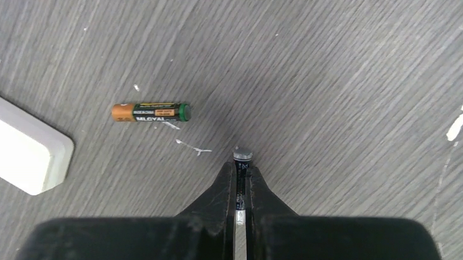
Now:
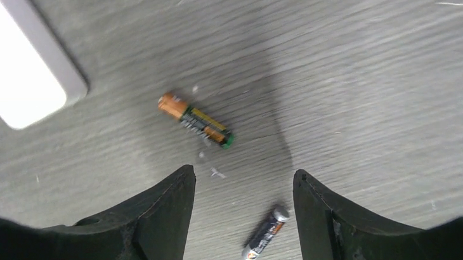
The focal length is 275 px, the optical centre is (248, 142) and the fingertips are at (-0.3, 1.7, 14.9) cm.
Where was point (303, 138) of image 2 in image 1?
[250, 64]
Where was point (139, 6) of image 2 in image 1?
[65, 56]
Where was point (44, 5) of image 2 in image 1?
[21, 101]
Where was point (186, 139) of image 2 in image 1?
[158, 136]
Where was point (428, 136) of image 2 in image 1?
out of view
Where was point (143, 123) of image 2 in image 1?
[122, 144]
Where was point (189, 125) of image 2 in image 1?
[143, 118]
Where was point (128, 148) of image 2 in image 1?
[125, 172]
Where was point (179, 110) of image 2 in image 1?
[129, 110]
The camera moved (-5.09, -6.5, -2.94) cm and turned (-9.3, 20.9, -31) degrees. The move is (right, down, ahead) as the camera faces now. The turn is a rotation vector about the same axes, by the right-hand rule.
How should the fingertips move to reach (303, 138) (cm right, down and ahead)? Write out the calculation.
In image 1: (250, 64)
Lens distortion: small
Corrected for the turn = (250, 64) rotated by (9.3, -20.9, 31) degrees = (206, -4)
Parallax in y = -4 - 138 = -142 px
Pixels from centre = -4 - 142 = -146 px
Depth = (focal length × move down - pixels from centre × move ahead) / parallax = (275 × (-6.5) - (-146) × (-2.94)) / (-142) = (-1787.5 - 429.24) / (-142) = -2216.74 / (-142) = 15.6 cm
Right of the camera = (x - centre x) × depth / focal length = (303 - 248) × 15.6 / 275 = 3.1 cm
Down from the camera = (y - centre y) × depth / focal length = (138 - 142) × 15.6 / 275 = -0.2 cm
Offset = (right, down, depth) - fingertips = (3.1, -0.2, 15.6) - (-0.3, 1.7, 14.9) = (3.4, -1.9, 0.7) cm
Is that point where the fingertips would close? no
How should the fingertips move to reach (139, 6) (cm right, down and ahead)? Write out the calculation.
In image 1: (65, 56)
Lens distortion: small
Corrected for the turn = (65, 56) rotated by (9.3, -20.9, 31) degrees = (-30, -205)
Parallax in y = -205 - 6 = -211 px
Pixels from centre = -205 - 142 = -347 px
Depth = (focal length × move down - pixels from centre × move ahead) / parallax = (275 × (-6.5) - (-347) × (-2.94)) / (-211) = (-1787.5 - 1020.18) / (-211) = -2807.68 / (-211) = 13.3 cm
Right of the camera = (x - centre x) × depth / focal length = (139 - 248) × 13.3 / 275 = -5.3 cm
Down from the camera = (y - centre y) × depth / focal length = (6 - 142) × 13.3 / 275 = -6.6 cm
Offset = (right, down, depth) - fingertips = (-5.3, -6.6, 13.3) - (-0.3, 1.7, 14.9) = (-5.0, -8.3, -1.6) cm
Is that point where the fingertips would close? no
